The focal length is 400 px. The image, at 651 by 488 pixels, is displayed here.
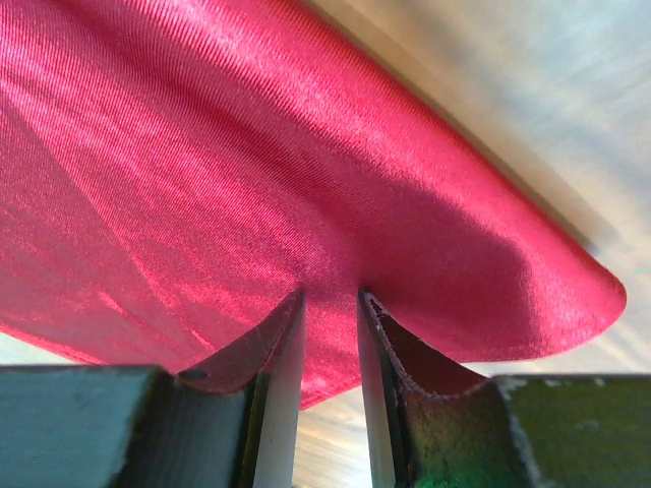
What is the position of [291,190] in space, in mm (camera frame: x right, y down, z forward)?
(-12, -17, 117)

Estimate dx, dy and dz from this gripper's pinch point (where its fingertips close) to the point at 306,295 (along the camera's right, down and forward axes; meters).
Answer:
(-0.009, -0.001, 0.003)

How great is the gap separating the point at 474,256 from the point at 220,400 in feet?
0.32

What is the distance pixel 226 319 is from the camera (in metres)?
0.17

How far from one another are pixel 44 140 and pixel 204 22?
0.226ft

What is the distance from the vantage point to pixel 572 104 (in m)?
0.09

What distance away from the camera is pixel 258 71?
9.2 centimetres

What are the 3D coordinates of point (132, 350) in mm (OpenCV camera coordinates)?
(-108, 54, 214)

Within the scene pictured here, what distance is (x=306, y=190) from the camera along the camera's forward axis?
0.381 ft

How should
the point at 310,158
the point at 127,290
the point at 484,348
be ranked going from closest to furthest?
1. the point at 310,158
2. the point at 484,348
3. the point at 127,290

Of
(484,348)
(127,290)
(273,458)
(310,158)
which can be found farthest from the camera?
(127,290)

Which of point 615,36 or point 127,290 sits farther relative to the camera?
point 127,290

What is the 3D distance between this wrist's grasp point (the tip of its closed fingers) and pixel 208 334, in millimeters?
73

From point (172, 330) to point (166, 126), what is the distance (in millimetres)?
116

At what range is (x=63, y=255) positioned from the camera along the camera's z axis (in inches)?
6.38

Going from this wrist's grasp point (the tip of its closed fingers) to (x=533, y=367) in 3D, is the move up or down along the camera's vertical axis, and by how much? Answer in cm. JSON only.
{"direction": "down", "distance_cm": 3.2}

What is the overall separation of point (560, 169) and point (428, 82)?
42mm

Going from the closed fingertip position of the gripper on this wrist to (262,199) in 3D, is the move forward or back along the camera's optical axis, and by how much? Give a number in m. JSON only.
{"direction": "back", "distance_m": 0.027}

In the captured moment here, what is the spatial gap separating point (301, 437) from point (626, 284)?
0.22 m

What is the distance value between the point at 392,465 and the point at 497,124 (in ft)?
0.26

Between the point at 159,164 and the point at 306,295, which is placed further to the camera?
the point at 306,295

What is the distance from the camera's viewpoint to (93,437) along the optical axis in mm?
30

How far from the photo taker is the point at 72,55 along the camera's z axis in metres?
0.10

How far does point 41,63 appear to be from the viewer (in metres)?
0.10

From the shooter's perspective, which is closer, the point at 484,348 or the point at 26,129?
the point at 26,129

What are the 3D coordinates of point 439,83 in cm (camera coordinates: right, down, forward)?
(2.5, -3.8, 9.2)

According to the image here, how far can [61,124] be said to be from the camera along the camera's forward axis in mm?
113
